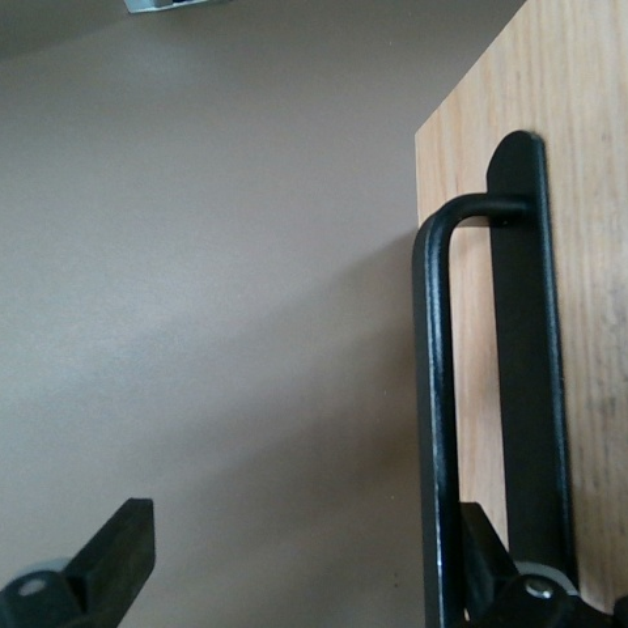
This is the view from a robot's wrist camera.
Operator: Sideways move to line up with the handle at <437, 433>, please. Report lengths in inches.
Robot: 1.5 inches right.
